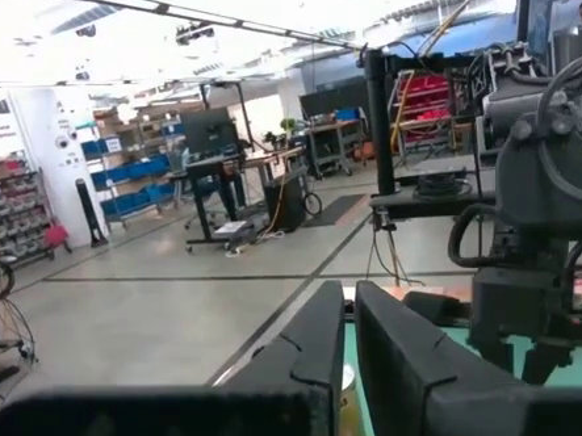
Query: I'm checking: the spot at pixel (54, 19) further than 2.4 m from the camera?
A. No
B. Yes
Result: B
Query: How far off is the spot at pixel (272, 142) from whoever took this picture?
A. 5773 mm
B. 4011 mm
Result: A
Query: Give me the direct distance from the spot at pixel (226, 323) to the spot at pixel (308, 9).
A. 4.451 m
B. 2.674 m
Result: A
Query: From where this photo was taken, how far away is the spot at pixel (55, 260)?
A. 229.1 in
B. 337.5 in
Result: A
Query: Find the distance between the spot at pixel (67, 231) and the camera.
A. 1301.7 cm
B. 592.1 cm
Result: B
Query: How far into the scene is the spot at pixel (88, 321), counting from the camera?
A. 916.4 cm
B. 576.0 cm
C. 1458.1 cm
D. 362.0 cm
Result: D
